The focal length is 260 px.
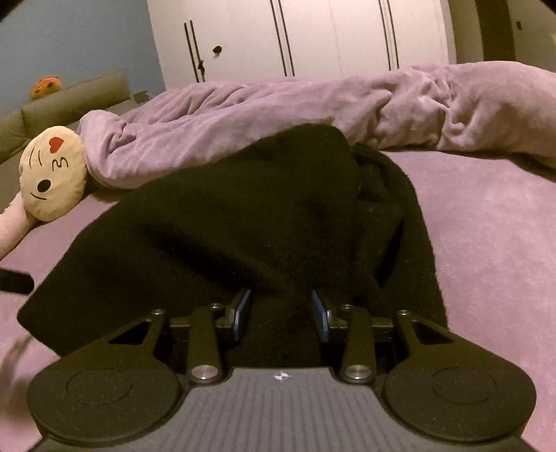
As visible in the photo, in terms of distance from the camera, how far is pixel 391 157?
0.387 metres

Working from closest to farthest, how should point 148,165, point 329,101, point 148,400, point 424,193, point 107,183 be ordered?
1. point 148,400
2. point 424,193
3. point 329,101
4. point 148,165
5. point 107,183

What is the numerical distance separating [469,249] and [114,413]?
251mm

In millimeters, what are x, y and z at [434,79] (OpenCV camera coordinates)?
(299, -303, 373)

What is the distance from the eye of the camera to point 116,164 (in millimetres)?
480

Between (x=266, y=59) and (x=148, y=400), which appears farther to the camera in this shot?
(x=266, y=59)

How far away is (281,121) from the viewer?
415mm

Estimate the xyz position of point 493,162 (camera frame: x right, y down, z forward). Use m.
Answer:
(0.341, -0.115, 0.301)

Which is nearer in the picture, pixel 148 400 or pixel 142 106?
pixel 148 400

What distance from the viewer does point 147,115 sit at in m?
0.829

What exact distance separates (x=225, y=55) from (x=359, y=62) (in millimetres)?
1100

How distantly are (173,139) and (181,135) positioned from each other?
0.020 m

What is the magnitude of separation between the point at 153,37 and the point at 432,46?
2.458 meters

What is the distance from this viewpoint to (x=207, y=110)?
74.7cm

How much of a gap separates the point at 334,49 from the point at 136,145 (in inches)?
68.23

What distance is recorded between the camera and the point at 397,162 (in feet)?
1.189

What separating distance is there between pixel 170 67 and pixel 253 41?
87.4cm

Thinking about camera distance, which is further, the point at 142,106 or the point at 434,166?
the point at 142,106

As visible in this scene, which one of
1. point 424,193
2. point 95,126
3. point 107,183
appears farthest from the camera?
point 95,126

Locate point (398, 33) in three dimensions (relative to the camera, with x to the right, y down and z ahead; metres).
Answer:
(0.850, -1.462, 1.312)

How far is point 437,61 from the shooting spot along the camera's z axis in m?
1.331

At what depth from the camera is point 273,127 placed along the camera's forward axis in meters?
0.419

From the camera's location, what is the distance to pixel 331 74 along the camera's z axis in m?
1.681
